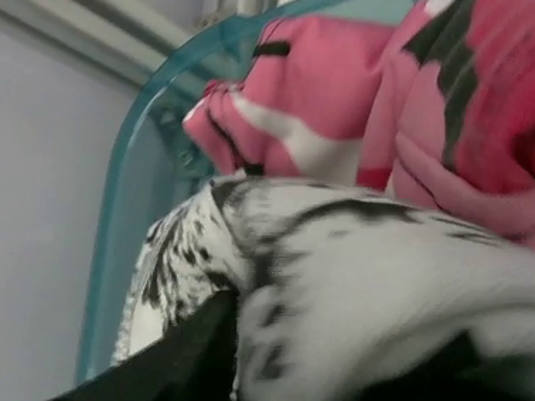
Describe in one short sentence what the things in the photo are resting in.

They are in a translucent teal basket or tub.

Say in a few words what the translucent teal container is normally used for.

Holding laundry or other household items

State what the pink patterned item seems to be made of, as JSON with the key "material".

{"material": "fabric"}

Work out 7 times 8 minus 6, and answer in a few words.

It is 50

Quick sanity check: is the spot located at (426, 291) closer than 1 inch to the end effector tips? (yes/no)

no

